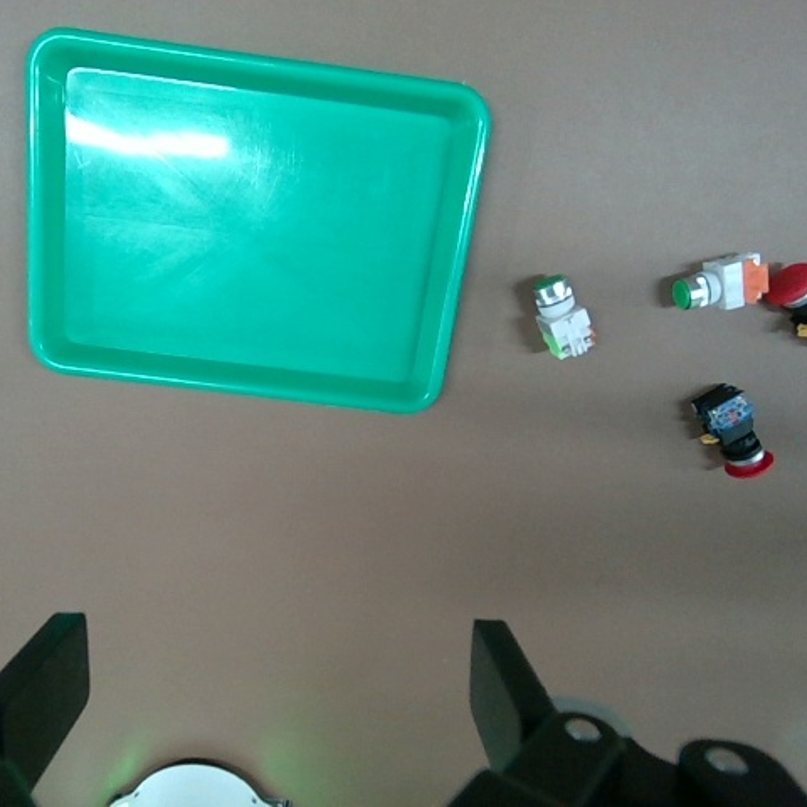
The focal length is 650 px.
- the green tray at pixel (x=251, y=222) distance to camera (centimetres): 51.7
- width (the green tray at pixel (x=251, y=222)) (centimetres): 33.4
